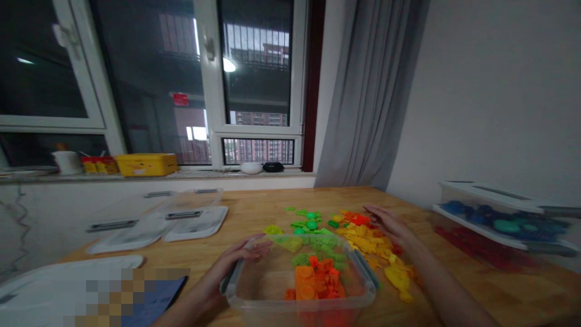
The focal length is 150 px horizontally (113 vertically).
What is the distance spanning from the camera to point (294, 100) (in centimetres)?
98.6

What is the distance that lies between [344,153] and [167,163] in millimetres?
1068

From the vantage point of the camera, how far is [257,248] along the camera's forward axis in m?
0.342

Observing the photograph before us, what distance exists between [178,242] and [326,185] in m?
0.859

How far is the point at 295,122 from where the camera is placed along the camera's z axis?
1.014 meters

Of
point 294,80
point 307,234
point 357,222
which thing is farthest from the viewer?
point 294,80

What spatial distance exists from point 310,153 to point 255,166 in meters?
0.381

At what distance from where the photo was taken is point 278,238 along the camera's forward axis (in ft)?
1.536

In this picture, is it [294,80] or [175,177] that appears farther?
[294,80]

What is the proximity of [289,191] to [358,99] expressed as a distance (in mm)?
862

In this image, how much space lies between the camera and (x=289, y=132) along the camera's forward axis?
1.046 metres

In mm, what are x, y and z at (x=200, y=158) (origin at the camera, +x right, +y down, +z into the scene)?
(-2380, -204, 3682)

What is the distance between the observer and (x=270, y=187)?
0.964m

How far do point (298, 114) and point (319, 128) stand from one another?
215 millimetres

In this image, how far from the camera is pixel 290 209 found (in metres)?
0.698

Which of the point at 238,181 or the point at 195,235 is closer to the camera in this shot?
the point at 195,235

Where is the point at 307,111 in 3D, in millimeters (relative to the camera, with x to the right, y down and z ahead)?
(82, -448, 918)

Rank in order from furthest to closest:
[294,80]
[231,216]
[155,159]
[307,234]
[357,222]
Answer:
[294,80] → [155,159] → [231,216] → [357,222] → [307,234]

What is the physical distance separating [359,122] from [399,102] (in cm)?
29.8

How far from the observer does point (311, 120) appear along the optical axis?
36.56 inches

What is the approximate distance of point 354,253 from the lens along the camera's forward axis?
12.02 inches

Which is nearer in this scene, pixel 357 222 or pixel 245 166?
pixel 357 222

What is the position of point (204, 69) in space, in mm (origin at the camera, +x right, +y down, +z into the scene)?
(-521, -726, 837)
